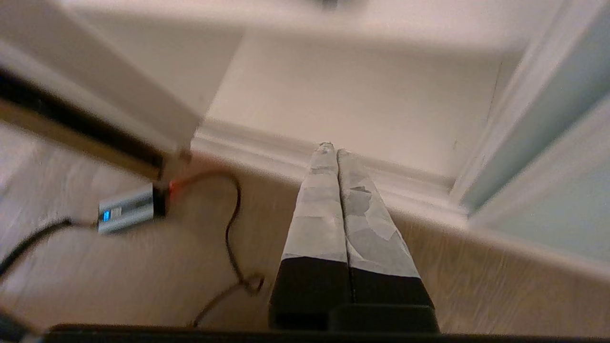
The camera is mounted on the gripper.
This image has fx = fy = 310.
checking depth order, the wooden floor at 119,277 or the point at 87,183 nearer the camera?
wooden floor at 119,277
Range to the point at 356,74? (in centimeters) Roughly is fine. Leave out the unit.
85
In this picture, how far from the camera is the point at 94,298? (in centimeters) Roughly is fine. Leave out the unit.
91
Estimate how far the wooden floor at 119,277 lies from the point at 14,213 in the physical scene. (in centimeters) Roughly is fine. Leave out the unit.
59
How far is the point at 94,298 located from the point at 212,164? (in centimeters) Roughly is fine. Leave out the unit.
53
What's the distance from my viewpoint to the point at 298,167? (in centimeters) Roughly is fine. Leave out the unit.
81
